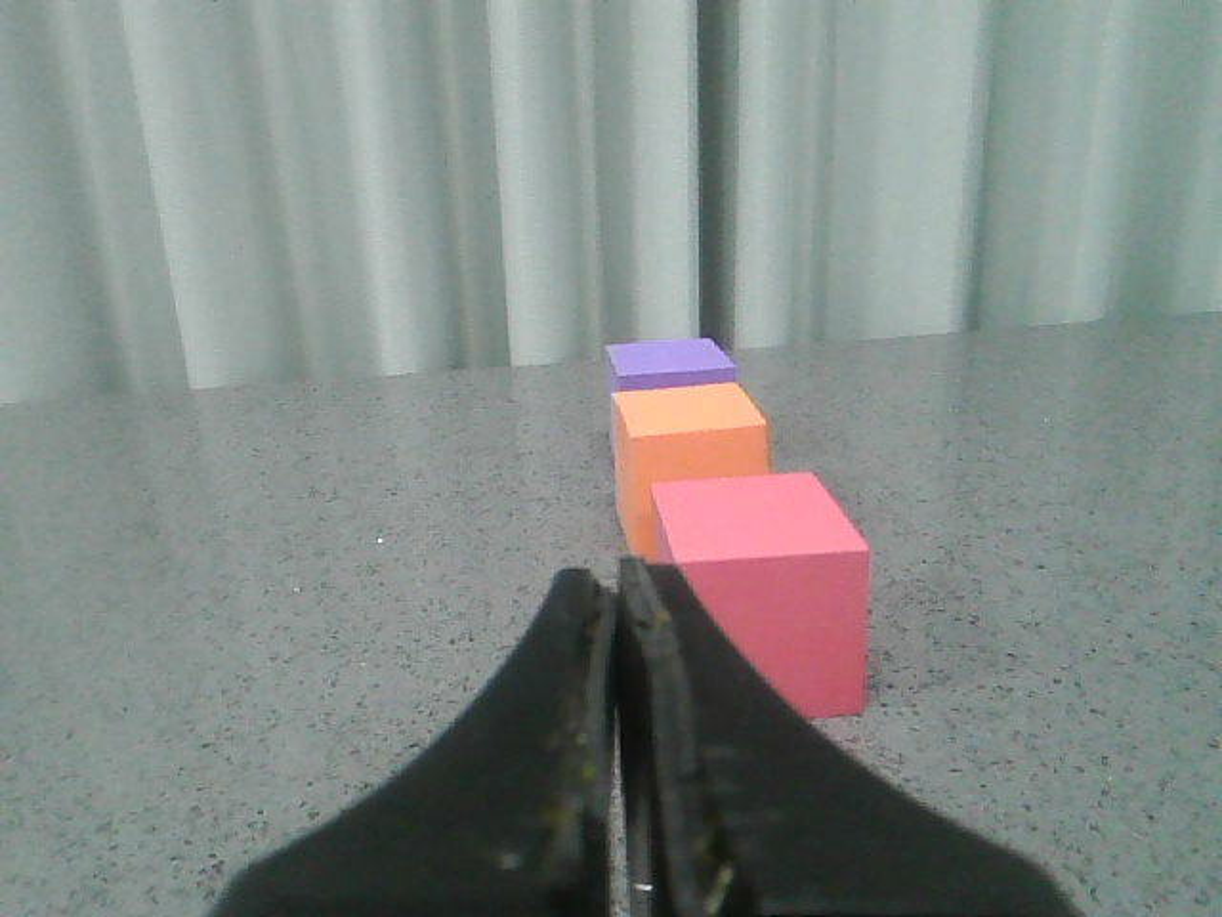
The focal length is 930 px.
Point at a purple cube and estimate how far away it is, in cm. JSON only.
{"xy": [694, 362], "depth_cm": 48.1}
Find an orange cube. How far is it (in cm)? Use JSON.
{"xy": [694, 430], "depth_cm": 38.3}
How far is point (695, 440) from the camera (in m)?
0.38
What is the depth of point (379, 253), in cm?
66.9
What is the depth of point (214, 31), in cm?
62.8
